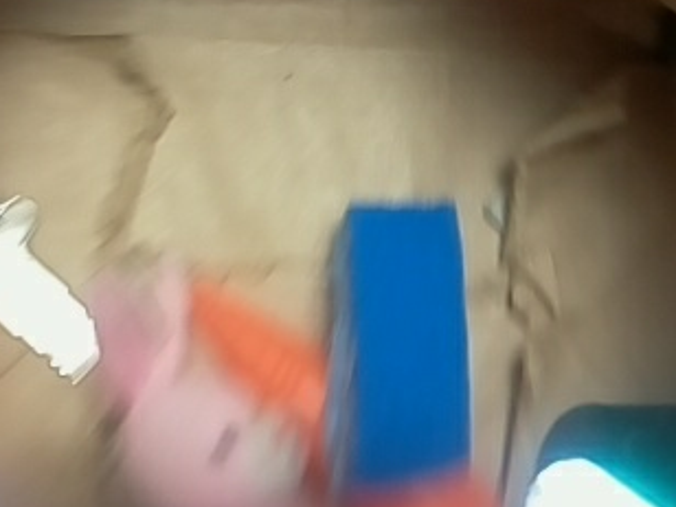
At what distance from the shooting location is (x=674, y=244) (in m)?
0.200

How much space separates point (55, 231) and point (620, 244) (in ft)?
0.474

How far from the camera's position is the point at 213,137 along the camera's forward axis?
0.181 m

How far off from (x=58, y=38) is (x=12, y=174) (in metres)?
0.037

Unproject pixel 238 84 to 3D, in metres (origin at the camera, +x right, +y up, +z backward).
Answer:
(-0.025, 0.043, -0.184)

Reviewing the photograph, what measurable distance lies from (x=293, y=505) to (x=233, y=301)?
4.9cm

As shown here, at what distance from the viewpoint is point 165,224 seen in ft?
0.577

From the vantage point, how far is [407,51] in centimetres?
19.2

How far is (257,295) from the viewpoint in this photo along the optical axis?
17.8 centimetres

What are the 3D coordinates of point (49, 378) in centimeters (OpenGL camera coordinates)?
(-6.7, -3.0, -16.5)

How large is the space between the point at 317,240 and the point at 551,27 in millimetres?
86

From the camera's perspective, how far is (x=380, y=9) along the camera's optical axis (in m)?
0.189

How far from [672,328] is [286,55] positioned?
12.3cm

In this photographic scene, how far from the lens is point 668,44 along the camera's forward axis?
0.659 ft

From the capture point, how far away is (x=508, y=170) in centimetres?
19.6

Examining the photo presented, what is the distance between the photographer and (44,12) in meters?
0.172

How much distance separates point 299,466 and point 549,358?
0.233ft

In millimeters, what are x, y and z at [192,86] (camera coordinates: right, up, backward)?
(-37, 43, -181)
